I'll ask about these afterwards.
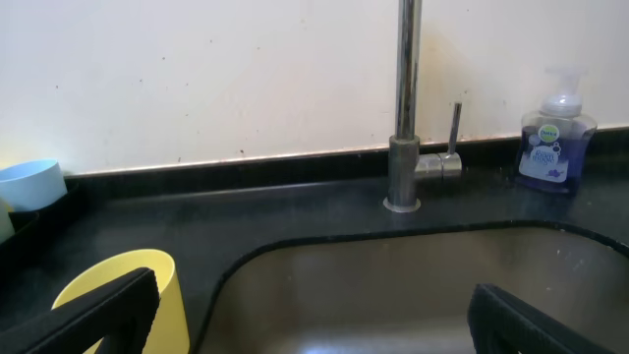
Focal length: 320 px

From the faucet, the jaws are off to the left as seen in the photo.
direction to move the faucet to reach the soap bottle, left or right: right
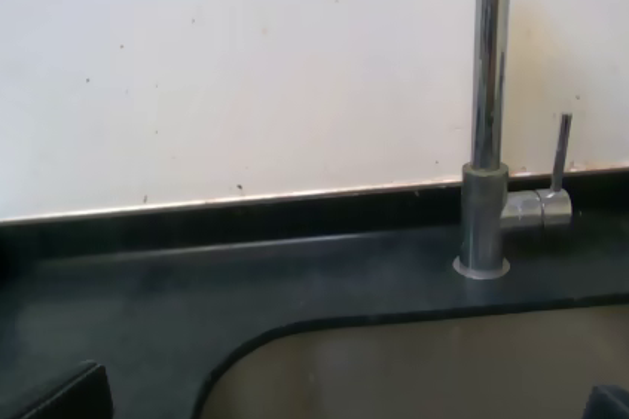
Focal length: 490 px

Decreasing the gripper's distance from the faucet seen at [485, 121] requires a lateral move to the right.
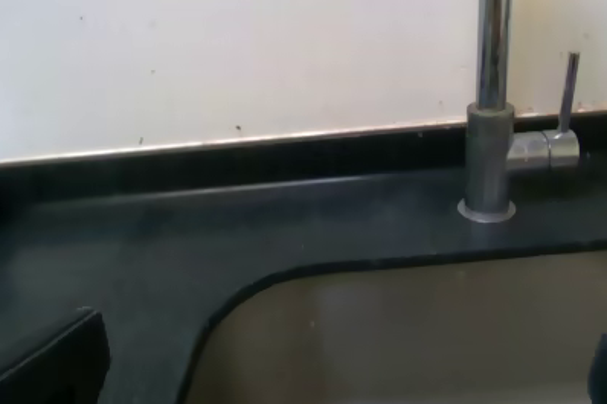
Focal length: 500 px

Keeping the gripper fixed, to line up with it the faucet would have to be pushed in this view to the left.
